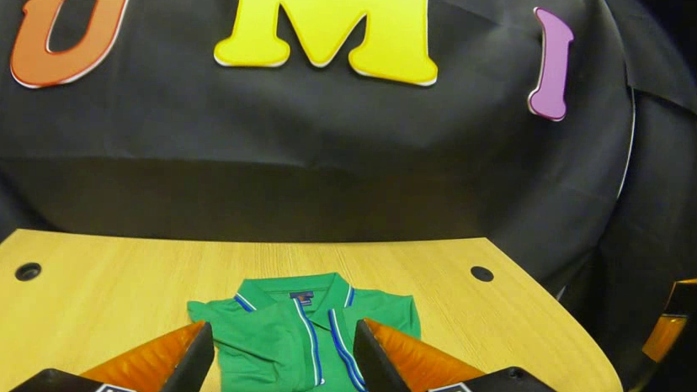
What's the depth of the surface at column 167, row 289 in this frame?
Around 29.5 cm.
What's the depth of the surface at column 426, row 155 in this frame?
Around 45.0 cm.
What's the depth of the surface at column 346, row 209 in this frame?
Around 46.4 cm.
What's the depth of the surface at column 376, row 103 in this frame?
Around 38.1 cm.
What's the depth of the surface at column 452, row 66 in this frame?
Around 39.1 cm.
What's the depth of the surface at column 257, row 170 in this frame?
Around 37.0 cm.
